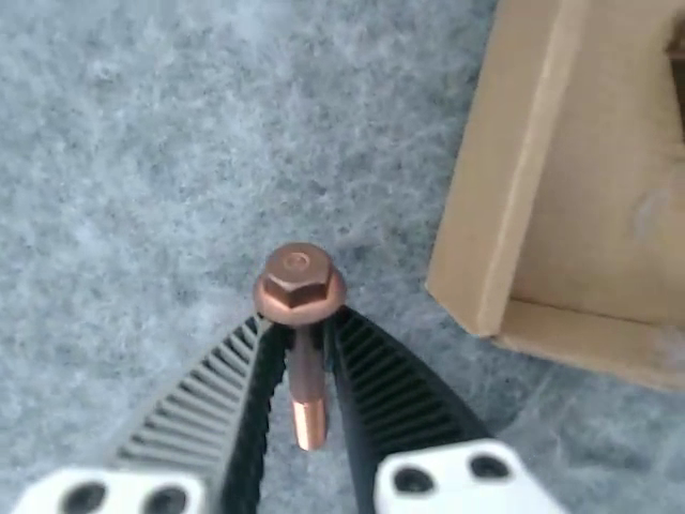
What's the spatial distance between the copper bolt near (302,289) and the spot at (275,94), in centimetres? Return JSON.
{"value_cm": 5.4}
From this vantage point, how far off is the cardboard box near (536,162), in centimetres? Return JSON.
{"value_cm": 8.9}
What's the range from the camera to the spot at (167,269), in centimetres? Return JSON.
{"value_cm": 12.9}
